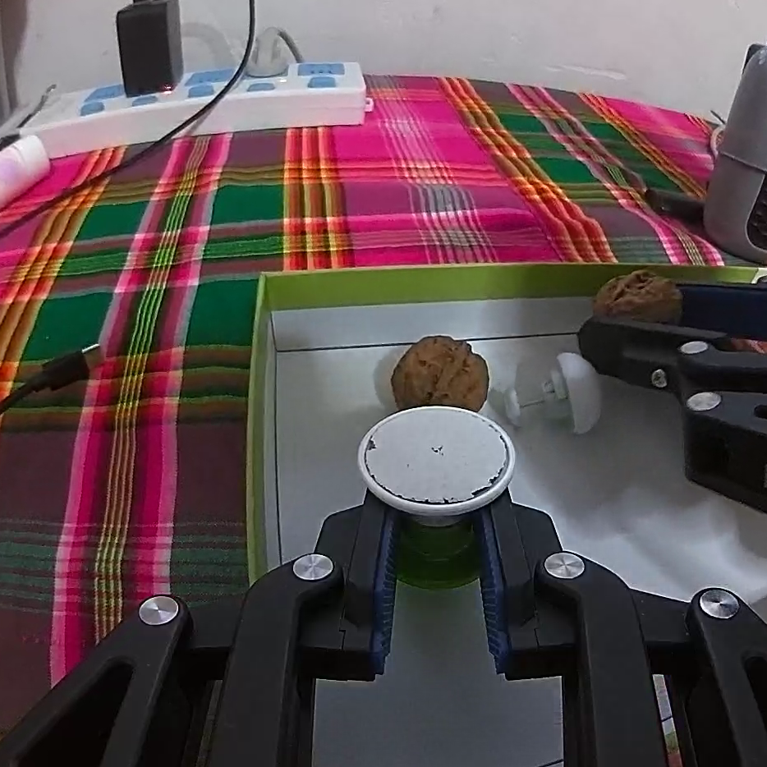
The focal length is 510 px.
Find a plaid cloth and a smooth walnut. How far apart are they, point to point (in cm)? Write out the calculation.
Plaid cloth: at (105, 275), depth ≈ 18.5 cm
Smooth walnut: at (438, 375), depth ≈ 14.2 cm
Offset in the image plane ≈ 14.9 cm
Depth offset = 18.5 − 14.2 = 4.3 cm
Straight-line distance = √(offset in the image plane² + depth offset²) = √(14.9² + 4.3²) = 15.5 cm
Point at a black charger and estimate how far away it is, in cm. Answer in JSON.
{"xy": [150, 43], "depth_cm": 24.9}
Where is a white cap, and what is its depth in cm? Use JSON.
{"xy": [434, 461], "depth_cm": 10.5}
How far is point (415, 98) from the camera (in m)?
0.361
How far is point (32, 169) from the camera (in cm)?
21.9
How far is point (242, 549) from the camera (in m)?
0.120
